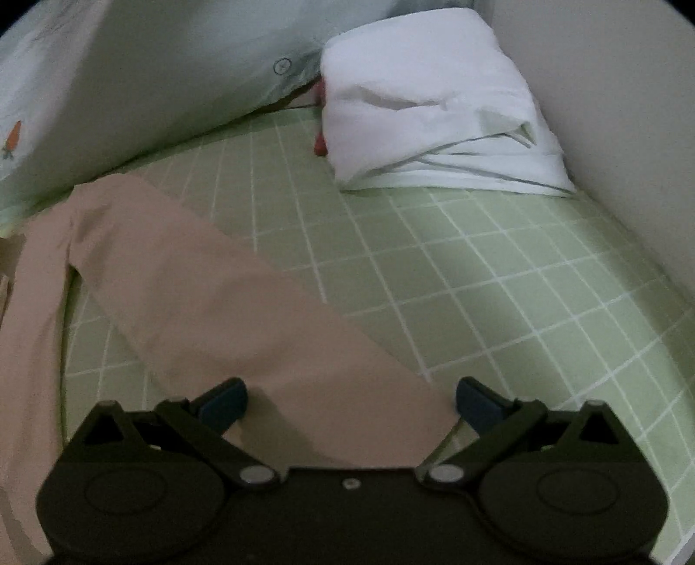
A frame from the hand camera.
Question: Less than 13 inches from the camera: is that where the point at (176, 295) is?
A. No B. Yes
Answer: B

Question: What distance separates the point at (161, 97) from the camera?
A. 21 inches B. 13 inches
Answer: B

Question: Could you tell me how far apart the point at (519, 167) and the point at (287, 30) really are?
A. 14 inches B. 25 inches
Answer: A

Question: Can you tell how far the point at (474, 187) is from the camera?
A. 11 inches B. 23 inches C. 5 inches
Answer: A

